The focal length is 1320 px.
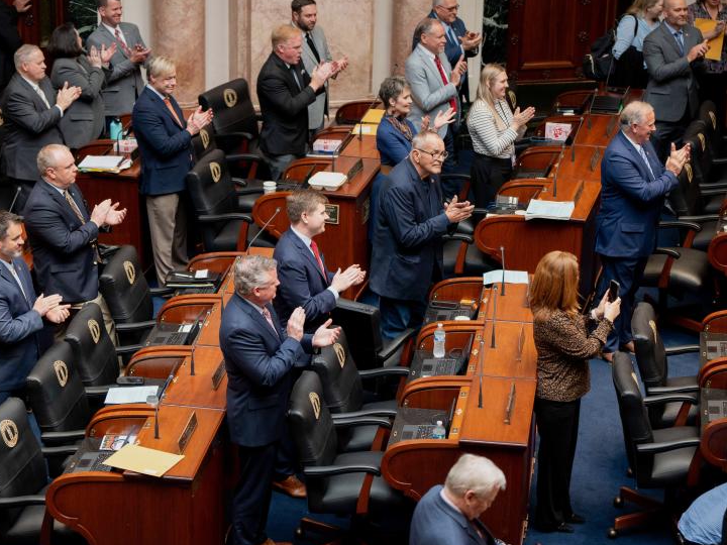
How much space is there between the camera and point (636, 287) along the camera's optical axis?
8.77 metres

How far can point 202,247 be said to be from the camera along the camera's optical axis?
10.0 metres

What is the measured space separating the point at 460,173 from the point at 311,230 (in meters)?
4.32

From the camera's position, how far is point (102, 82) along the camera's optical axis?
10356 mm

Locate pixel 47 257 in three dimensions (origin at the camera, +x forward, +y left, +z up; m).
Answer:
(7.77, 1.87, 0.09)

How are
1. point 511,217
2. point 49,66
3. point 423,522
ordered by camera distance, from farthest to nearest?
1. point 49,66
2. point 511,217
3. point 423,522

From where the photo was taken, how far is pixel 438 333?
7261 mm

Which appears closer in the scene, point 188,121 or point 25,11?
point 188,121

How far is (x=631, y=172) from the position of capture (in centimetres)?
831

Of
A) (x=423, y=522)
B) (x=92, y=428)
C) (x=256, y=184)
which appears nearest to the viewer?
(x=423, y=522)

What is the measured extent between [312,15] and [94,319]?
4.41m

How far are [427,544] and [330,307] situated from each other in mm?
2482

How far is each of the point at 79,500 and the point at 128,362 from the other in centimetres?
177

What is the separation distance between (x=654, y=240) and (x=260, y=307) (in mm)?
3493

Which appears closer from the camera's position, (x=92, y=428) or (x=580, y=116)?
(x=92, y=428)

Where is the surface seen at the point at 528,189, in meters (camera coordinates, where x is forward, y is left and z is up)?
(9.69, -1.21, 0.61)

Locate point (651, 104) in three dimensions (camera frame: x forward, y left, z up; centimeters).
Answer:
(1081, -236, 137)

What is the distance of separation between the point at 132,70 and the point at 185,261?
2070mm

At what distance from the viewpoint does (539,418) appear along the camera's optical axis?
6.60 meters

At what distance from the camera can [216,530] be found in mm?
6357

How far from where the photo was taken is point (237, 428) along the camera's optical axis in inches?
242

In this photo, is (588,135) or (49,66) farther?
(49,66)

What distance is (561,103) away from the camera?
12685 mm
